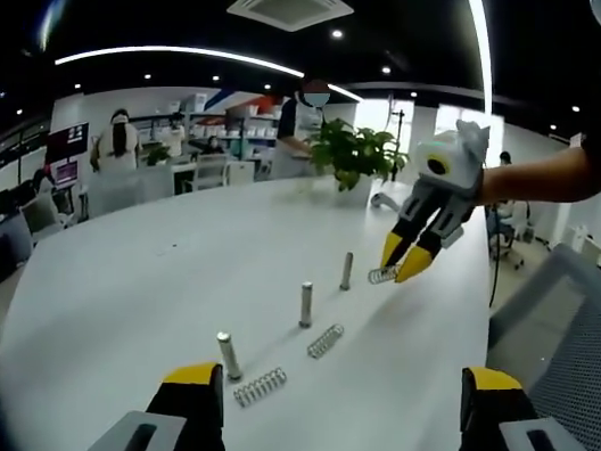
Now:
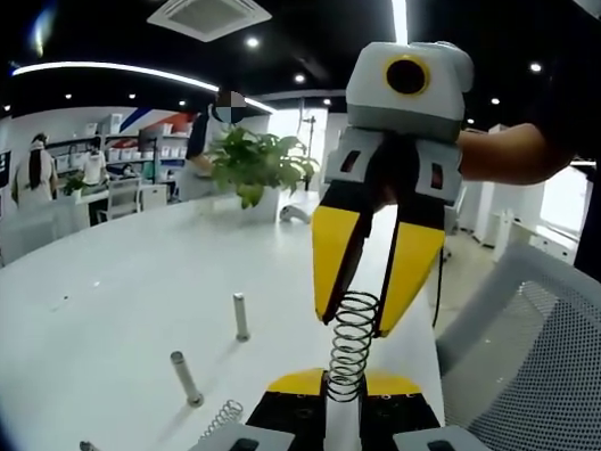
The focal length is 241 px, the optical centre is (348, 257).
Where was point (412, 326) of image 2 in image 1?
[474, 303]
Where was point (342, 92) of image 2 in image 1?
[428, 86]
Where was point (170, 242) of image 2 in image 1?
[272, 212]
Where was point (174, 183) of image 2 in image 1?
[260, 161]
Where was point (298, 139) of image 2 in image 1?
[392, 134]
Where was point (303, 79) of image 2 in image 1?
[389, 71]
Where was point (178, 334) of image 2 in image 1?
[291, 280]
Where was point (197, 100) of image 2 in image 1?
[282, 85]
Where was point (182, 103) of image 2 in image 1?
[267, 86]
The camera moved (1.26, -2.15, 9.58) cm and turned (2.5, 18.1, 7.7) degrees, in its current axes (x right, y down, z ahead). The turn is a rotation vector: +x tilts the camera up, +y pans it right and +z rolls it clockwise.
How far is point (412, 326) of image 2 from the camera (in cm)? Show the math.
In image 1: (474, 303)
Lens distortion: too large to triangulate
Estimated depth ≈ 31.6 cm
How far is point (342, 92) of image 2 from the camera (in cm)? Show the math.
In image 1: (428, 86)
Lens distortion: too large to triangulate
Estimated depth ≈ 436.4 cm
